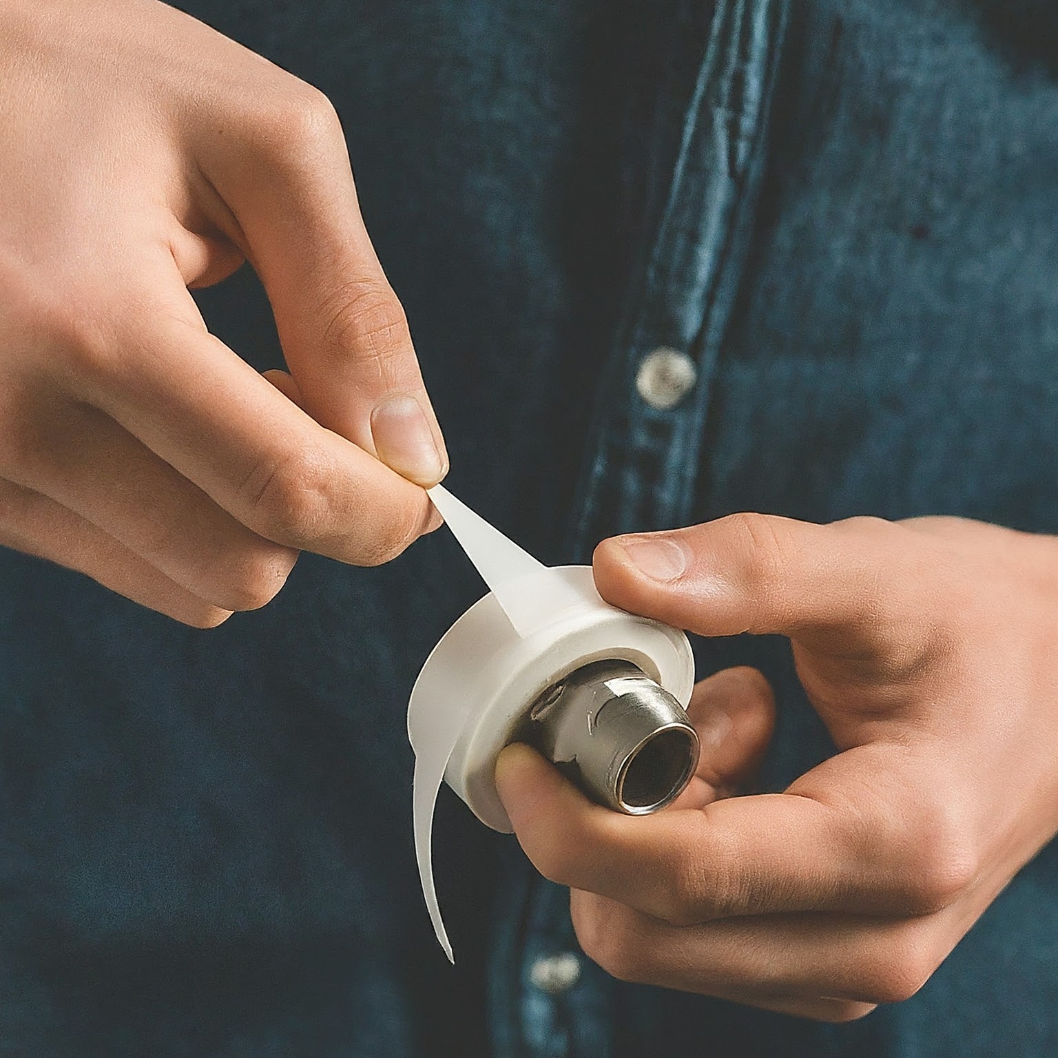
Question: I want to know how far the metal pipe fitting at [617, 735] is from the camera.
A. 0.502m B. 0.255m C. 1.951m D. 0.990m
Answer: B

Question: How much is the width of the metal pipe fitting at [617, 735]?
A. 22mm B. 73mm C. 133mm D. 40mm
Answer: A

